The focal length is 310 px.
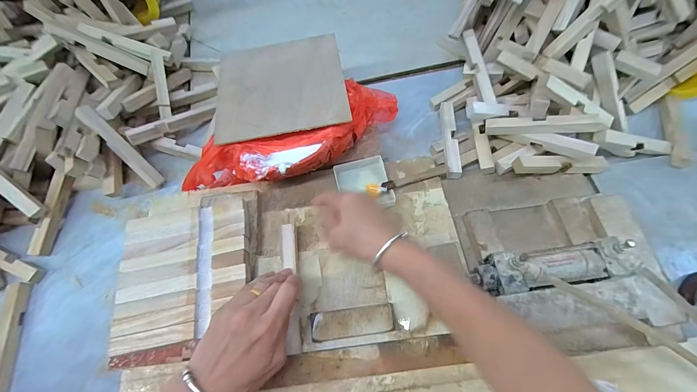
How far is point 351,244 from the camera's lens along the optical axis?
307mm

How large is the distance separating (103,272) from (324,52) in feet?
1.509

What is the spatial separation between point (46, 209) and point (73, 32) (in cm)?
30.3

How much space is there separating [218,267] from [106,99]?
36.1cm

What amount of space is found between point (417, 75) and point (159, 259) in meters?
0.519

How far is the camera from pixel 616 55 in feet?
1.519

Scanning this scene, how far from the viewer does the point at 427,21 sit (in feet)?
2.110

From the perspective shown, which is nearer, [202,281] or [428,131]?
[202,281]

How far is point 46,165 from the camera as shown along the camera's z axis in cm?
47.7

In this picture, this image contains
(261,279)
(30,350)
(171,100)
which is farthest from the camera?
(171,100)

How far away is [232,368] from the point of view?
26.2 centimetres

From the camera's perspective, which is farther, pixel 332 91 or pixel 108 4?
pixel 108 4

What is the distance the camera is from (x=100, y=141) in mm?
470

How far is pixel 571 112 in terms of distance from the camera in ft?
1.420

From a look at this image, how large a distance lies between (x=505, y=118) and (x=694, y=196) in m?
0.284

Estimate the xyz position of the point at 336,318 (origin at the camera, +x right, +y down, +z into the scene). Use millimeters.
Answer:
(-13, 137, 341)

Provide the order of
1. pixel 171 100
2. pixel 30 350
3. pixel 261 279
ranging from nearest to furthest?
pixel 261 279, pixel 30 350, pixel 171 100

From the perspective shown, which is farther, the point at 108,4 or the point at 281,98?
the point at 108,4

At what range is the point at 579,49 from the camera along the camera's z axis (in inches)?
17.39

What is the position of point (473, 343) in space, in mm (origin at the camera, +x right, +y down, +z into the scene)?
(106, 125, 259)

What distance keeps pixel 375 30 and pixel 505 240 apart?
0.507 meters

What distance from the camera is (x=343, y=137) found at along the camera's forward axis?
1.370ft

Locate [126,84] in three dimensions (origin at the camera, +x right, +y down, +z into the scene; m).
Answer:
(-0.391, -0.196, 0.539)
